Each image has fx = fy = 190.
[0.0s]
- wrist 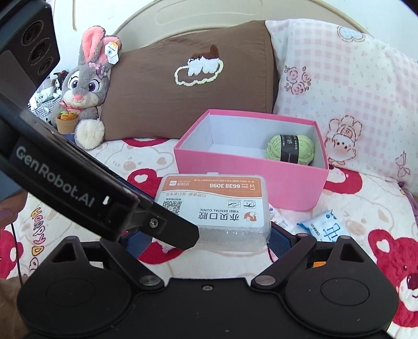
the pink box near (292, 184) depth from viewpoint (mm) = 318
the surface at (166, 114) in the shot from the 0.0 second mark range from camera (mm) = 557
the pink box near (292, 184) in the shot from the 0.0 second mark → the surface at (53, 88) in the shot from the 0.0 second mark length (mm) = 1750
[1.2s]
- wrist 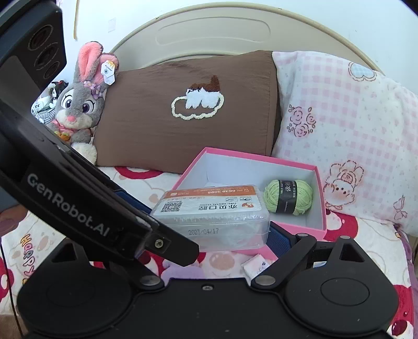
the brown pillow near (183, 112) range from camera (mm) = 495
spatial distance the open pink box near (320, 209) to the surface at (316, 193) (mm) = 61
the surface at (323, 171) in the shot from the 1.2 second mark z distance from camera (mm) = 411
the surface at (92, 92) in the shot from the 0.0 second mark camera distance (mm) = 586
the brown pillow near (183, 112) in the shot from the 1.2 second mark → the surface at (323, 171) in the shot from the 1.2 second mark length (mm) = 387
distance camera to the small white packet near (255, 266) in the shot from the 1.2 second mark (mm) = 322
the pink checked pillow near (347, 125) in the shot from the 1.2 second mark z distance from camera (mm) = 347
